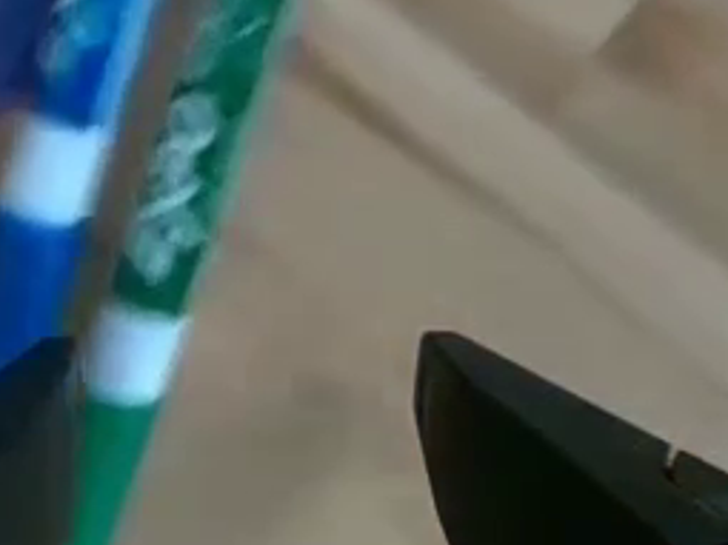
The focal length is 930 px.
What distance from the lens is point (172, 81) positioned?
112mm

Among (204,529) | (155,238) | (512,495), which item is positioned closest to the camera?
(512,495)

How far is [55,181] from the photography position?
10.4 cm

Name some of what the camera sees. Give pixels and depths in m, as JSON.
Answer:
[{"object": "green marker", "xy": [184, 184], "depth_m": 0.108}]

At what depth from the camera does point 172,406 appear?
0.408ft

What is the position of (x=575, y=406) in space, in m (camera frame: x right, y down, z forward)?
(0.018, 0.012, 0.091)

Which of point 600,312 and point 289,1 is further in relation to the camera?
point 600,312

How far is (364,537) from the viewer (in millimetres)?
133

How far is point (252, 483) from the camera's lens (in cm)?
12.9

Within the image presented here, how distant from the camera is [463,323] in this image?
125 millimetres

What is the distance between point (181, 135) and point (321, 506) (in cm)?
5.6

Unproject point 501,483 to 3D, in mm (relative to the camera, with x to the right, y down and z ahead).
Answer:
(12, 19, 89)

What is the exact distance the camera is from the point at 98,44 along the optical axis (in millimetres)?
101

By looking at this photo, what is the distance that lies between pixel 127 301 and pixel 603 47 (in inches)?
2.54

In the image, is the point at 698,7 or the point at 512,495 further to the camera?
the point at 698,7

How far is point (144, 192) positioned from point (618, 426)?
57mm

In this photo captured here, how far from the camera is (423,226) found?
0.395 ft
